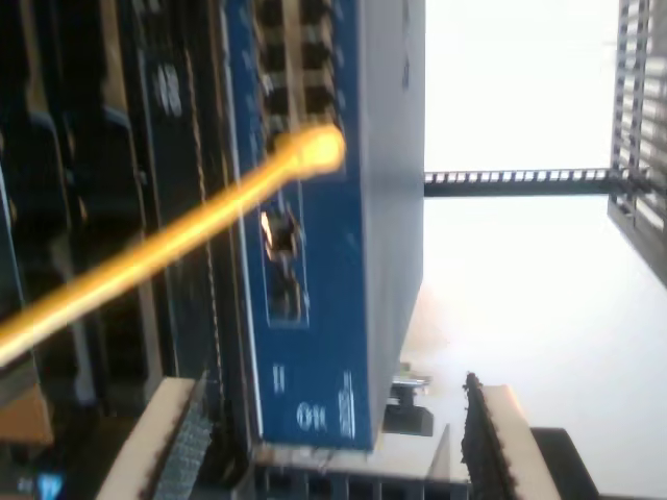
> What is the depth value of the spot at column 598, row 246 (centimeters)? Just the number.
87
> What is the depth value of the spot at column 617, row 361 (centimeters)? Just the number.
91
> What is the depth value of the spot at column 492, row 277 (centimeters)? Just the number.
92
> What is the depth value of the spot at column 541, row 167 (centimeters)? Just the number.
84
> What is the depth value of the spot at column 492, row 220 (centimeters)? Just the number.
89
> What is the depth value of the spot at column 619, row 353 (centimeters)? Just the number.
90
